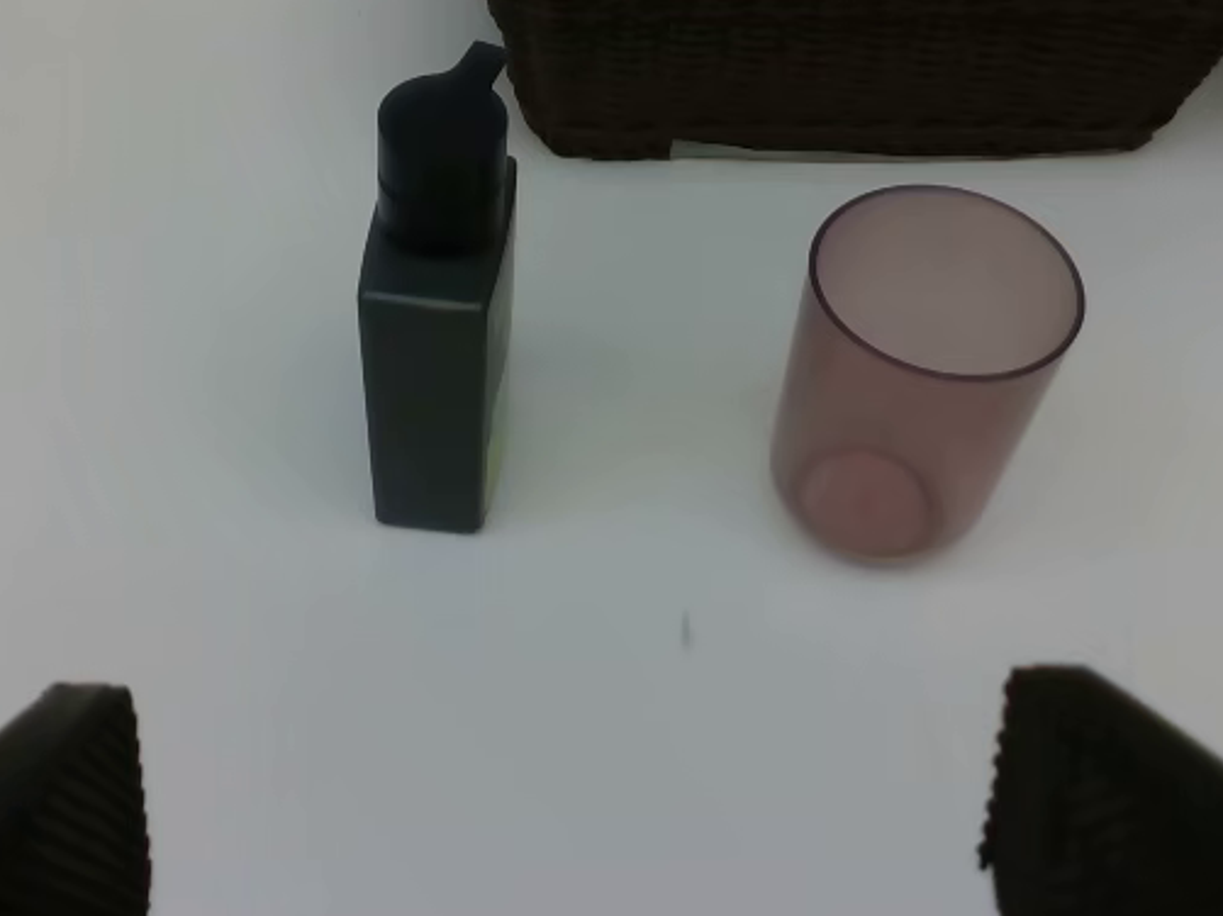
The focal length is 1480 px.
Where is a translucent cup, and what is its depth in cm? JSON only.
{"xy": [924, 376], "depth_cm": 35.9}
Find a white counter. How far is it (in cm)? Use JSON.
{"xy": [52, 137], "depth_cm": 55.3}
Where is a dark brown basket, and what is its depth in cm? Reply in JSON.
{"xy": [829, 37], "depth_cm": 49.3}
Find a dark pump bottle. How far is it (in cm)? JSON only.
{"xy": [437, 356], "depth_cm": 37.7}
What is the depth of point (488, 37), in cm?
59.5
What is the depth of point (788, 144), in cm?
54.5
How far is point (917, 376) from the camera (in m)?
0.36
